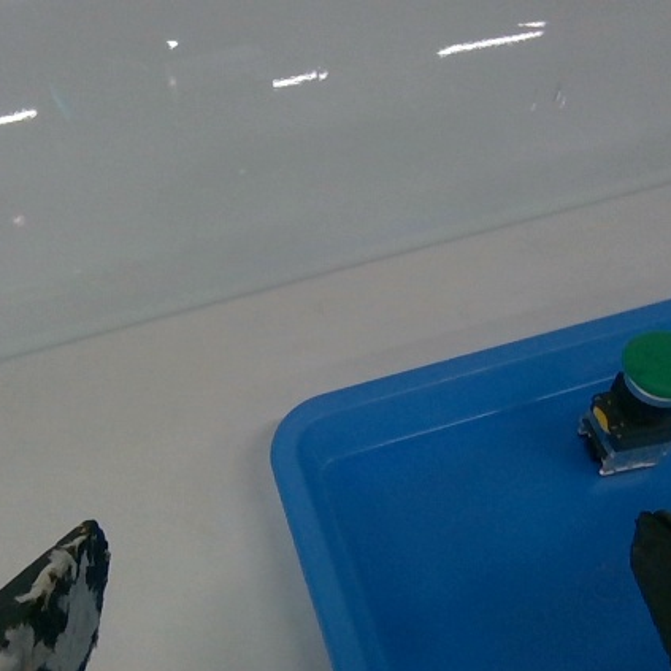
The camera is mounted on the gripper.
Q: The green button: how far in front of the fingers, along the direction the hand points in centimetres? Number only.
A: 18.1
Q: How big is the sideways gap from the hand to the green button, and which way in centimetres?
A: right: 14.9
